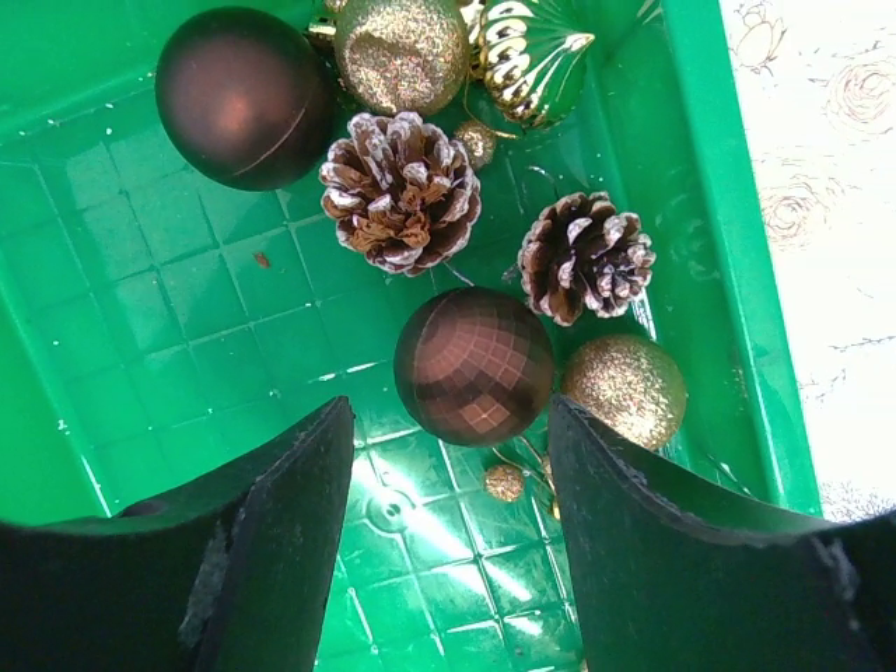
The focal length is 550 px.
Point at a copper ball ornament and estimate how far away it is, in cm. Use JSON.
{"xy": [473, 357], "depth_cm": 14.4}
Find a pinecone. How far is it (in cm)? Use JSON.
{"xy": [402, 202], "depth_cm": 14.5}
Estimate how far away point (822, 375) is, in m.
0.19
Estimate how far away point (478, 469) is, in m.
0.20
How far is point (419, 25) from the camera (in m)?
0.14
